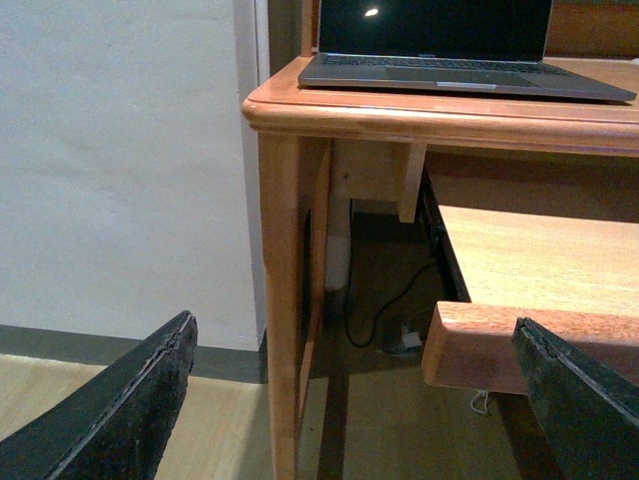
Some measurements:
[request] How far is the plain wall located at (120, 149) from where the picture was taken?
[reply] 674 mm.
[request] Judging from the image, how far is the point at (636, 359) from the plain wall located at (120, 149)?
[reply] 719 mm.
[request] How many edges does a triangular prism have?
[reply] A triangular prism has nine edges.
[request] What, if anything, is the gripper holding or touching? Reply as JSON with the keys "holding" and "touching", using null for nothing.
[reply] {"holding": null, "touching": null}
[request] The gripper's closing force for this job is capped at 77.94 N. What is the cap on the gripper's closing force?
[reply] 77.94 N
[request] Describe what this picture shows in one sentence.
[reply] An open laptop sits on a wooden desk with an open drawer beneath it, next to a pale wall, with two dark gripper fingers in the foreground.
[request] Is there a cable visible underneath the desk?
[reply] Yes, a dark cable.
